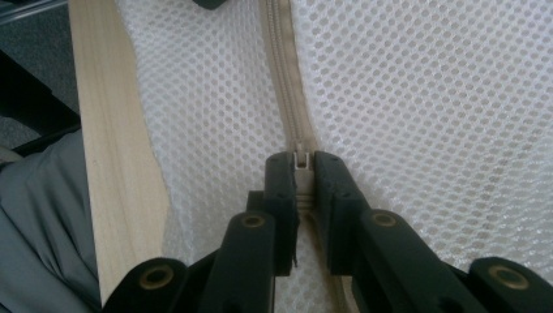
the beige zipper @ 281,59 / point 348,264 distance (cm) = 7.5
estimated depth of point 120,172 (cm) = 13.4
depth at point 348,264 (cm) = 7.4
